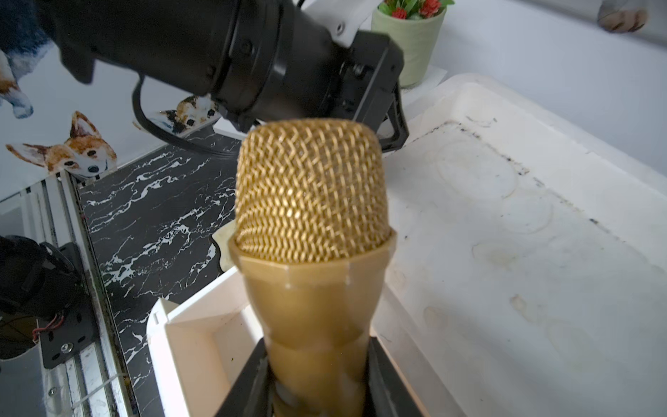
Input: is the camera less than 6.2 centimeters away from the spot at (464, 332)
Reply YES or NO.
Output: NO.
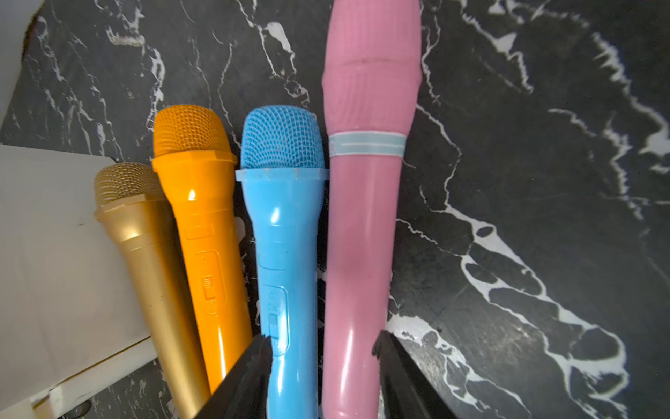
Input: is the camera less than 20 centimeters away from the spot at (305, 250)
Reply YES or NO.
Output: YES.
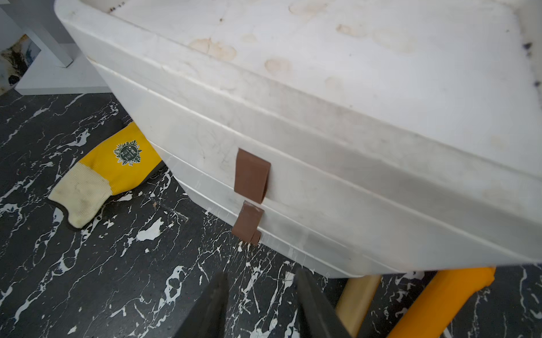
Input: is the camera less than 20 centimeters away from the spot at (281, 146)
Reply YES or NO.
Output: YES.
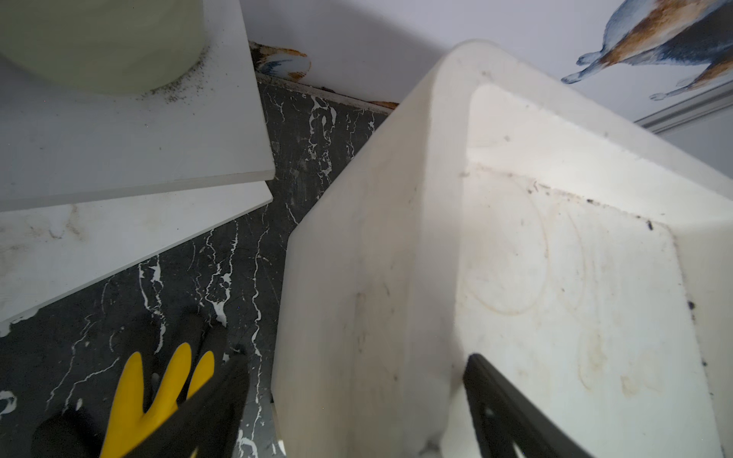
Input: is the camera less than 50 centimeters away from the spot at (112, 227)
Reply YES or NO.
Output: YES.
